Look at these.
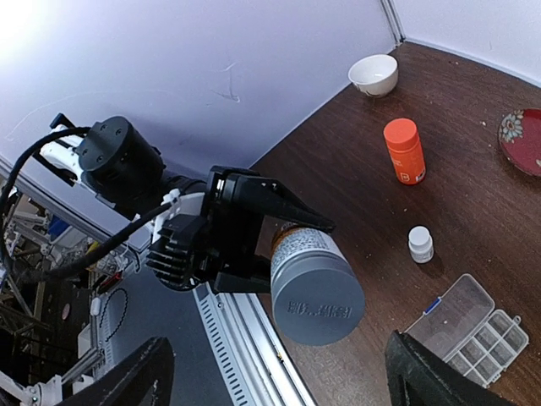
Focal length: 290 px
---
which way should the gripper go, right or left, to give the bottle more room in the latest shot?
Left.

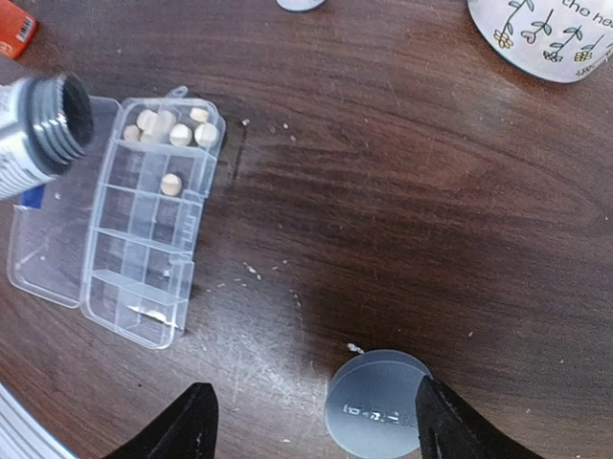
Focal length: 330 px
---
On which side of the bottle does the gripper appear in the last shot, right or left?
Right.

